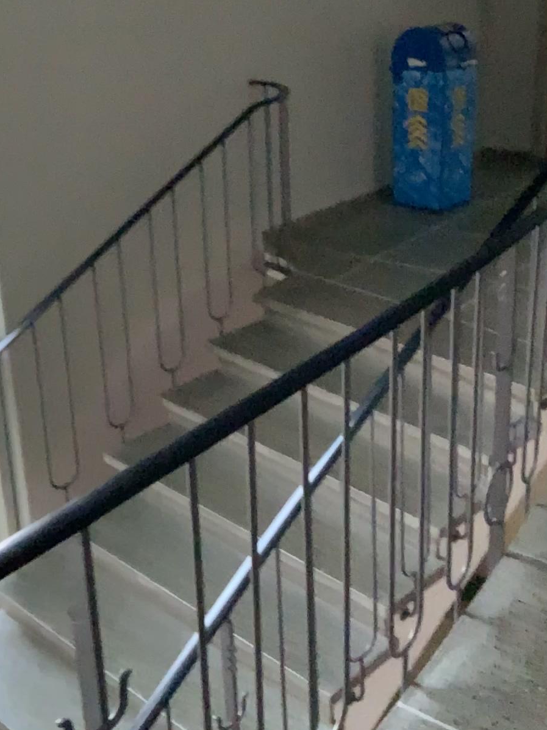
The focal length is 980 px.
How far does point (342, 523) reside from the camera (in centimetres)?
219

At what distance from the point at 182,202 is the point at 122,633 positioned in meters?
2.18

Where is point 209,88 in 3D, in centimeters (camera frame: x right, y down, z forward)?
(-33, -140, 489)

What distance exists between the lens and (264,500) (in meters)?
3.88

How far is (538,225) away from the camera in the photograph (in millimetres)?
2618

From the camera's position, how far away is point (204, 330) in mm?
4711

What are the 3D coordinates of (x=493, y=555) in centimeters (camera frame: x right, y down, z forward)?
(59, 51, 267)

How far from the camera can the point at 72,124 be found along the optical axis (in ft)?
13.9

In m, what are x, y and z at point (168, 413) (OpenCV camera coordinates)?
(-0.48, 0.22, 4.51)

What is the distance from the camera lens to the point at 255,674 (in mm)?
2688

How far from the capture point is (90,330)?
450 centimetres

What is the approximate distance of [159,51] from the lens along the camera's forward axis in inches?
179

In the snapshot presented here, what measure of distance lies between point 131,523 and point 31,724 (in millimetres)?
795

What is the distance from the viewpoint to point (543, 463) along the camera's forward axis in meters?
2.95

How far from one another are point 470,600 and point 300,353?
203 centimetres

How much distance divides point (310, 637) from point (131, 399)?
8.42 ft
